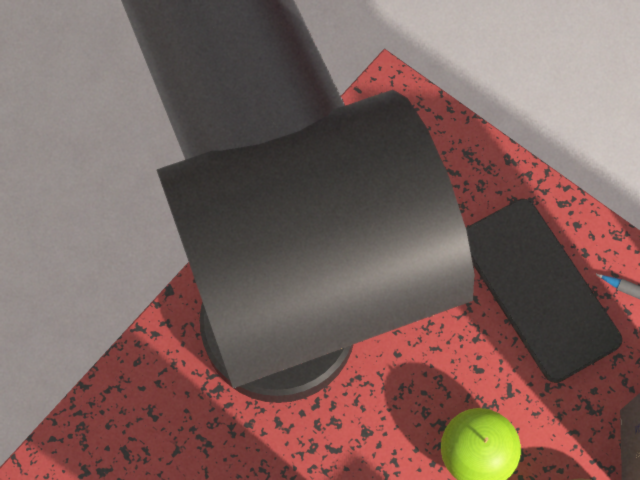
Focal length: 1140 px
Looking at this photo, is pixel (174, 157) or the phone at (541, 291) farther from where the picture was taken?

Pixel (174, 157).

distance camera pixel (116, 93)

Approximately 2.06 m.

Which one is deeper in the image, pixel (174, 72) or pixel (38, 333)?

Pixel (38, 333).

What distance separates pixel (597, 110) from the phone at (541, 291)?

Approximately 1.14 m.

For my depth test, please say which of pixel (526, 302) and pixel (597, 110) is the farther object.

Pixel (597, 110).

